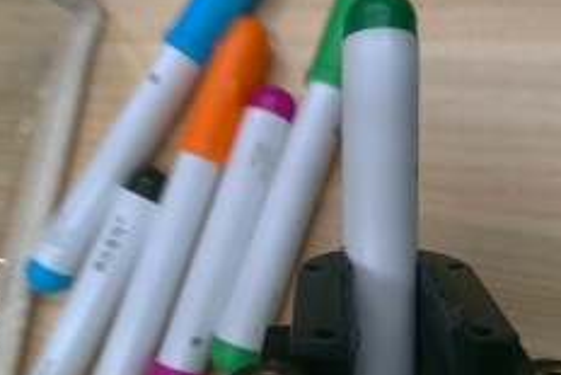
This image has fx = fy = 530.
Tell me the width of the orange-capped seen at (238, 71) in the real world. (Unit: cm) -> ~1.5 cm
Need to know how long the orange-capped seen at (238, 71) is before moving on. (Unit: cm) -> ~4.6 cm
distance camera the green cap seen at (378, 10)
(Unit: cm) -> ~9.3 cm
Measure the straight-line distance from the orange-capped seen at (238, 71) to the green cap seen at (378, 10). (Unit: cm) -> ~7.9 cm
